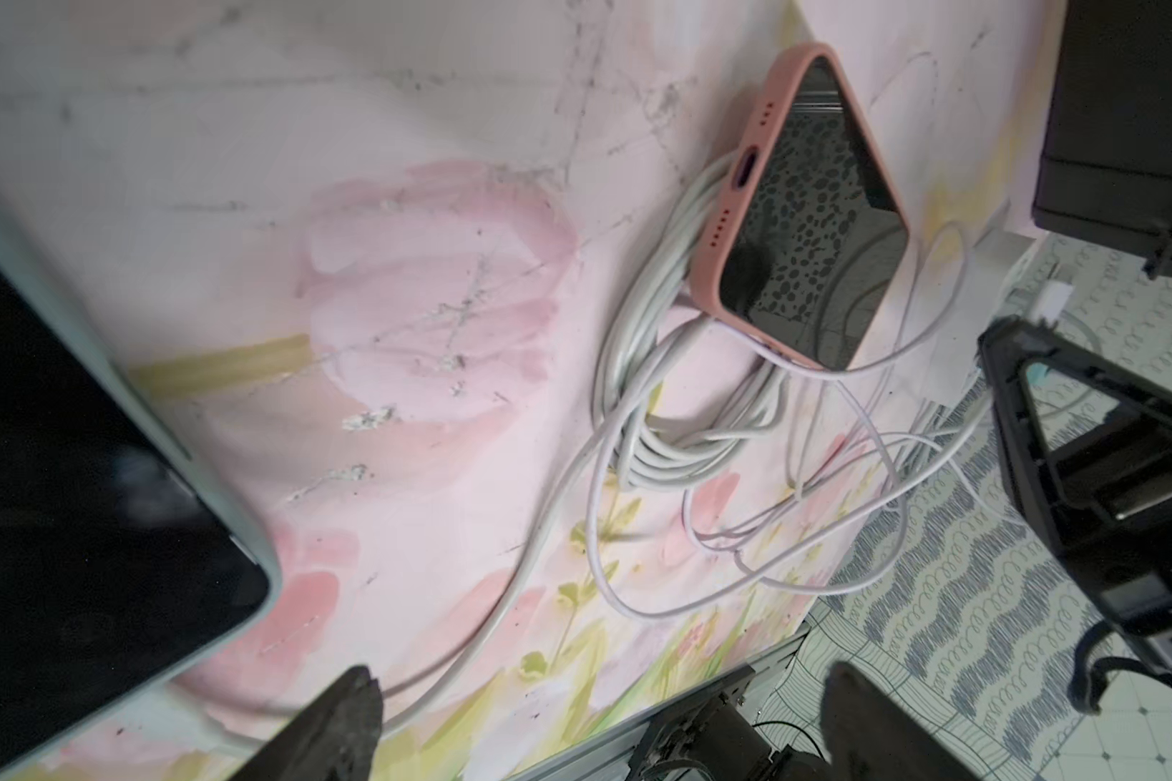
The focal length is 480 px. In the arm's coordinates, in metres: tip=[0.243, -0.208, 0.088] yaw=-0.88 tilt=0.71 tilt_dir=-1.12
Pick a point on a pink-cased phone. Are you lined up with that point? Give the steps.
Pink-cased phone: at (792, 64)
Where the gripper would land if it went straight down: (435, 477)
Offset right in the picture ≈ 0.111 m
Offset up in the picture ≈ 0.093 m
Picture right, in the arm's axes = (cos(yaw), sin(yaw)) = (cos(-0.88), sin(-0.88)) = (0.637, -0.771)
Picture up, in the arm's axes = (-sin(yaw), cos(yaw)) = (0.771, 0.637)
Move = offset right × picture right + offset up × picture up = 0.111 × (0.637, -0.771) + 0.093 × (0.771, 0.637) = (0.142, -0.026) m
New position = tip + move = (0.243, -0.208) + (0.142, -0.026) = (0.385, -0.234) m
Length of the move = √(0.142² + (-0.026)²) = 0.144 m
Lined up (within 0.02 m)? 0.144 ≥ 0.02, so no
